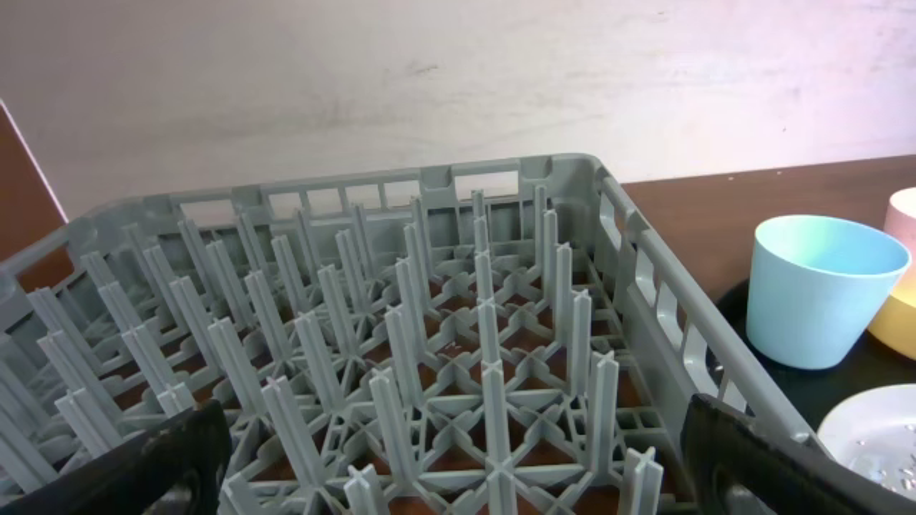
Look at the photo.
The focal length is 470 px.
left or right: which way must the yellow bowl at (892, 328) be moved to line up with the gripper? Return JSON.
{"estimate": "left"}
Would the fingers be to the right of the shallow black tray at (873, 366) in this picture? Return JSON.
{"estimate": false}
